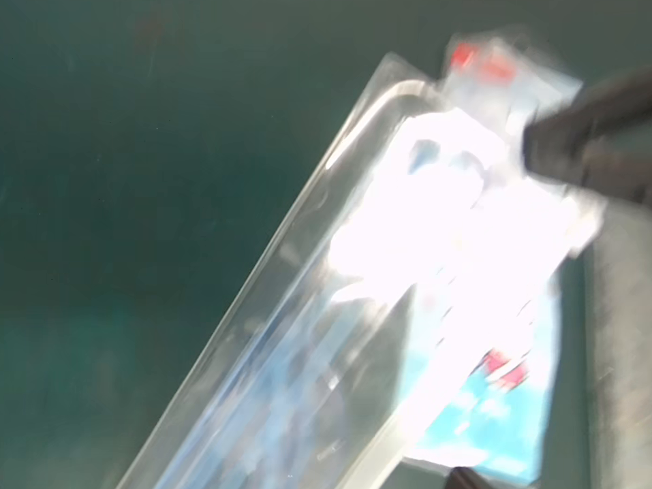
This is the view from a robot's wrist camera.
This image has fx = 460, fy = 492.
How far does the spot at (308, 70) lie from the point of view of this shot? Report lengths in inches.
=> Approximately 10.0 inches.
How far does the spot at (85, 118) lie from the point of view of this shot? Report lengths in inches.
=> Approximately 7.8 inches.
How far does the spot at (502, 327) lie from the point of view of this shot? Report lengths in inches.
=> Approximately 10.5 inches.
How far does the spot at (343, 157) lie from the point of view of this shot? Report lengths in inches.
=> Approximately 10.0 inches.
How far does the spot at (11, 209) lie from the point of view of this shot? Report lengths in inches.
=> Approximately 7.0 inches.
How far does the spot at (381, 290) lie from the point of view of this shot? Report lengths in inches.
=> Approximately 9.9 inches.
